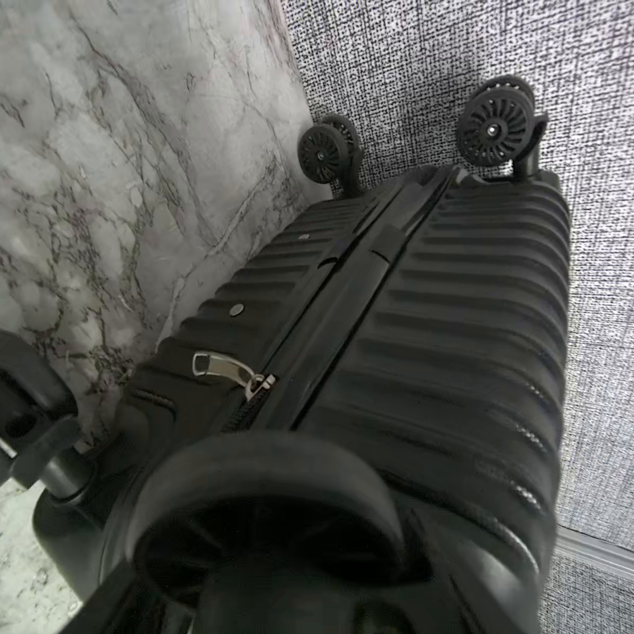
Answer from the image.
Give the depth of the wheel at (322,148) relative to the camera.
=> 307 mm
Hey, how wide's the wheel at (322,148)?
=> 44 mm
